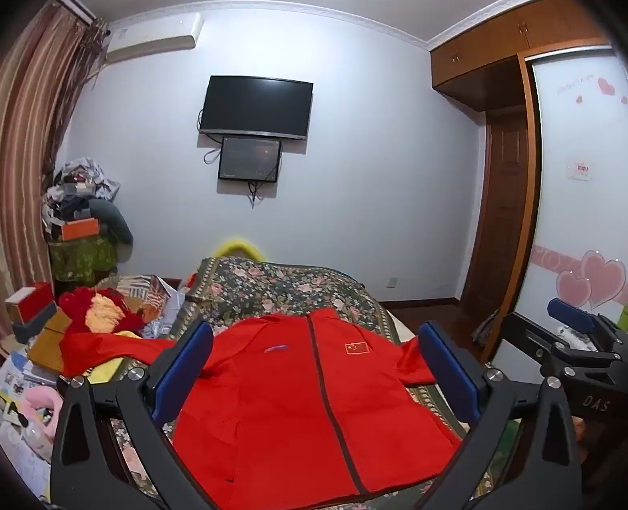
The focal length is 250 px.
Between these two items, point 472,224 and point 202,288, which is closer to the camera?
point 202,288

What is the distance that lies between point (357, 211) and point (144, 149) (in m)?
1.66

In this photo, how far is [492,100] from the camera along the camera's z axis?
138.3 cm

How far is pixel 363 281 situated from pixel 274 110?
1473 millimetres

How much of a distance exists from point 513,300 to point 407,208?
1.13m

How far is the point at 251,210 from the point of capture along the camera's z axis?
162.8 cm

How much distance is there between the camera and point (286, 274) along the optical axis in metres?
1.03

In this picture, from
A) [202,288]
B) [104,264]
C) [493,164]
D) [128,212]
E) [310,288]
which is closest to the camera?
[202,288]

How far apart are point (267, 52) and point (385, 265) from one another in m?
1.93

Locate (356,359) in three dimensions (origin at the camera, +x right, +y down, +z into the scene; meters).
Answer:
(0.105, 0.257, 0.562)

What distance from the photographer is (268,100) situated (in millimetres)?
1373

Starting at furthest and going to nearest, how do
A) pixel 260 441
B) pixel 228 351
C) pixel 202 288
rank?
pixel 202 288
pixel 228 351
pixel 260 441

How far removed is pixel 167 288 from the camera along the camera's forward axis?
101.3cm

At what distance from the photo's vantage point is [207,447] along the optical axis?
283 mm

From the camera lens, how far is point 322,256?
1838 millimetres

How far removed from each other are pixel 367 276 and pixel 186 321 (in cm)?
154.7

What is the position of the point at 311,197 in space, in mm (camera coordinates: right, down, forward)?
(-20, -406, 1693)

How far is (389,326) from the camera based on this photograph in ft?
2.72

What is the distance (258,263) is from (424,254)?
1589mm

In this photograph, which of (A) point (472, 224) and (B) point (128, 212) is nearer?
(B) point (128, 212)

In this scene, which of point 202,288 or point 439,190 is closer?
point 202,288

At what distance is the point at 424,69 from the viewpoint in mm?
1549

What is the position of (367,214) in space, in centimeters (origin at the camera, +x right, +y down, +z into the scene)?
(41.0, -30.9, 181.9)
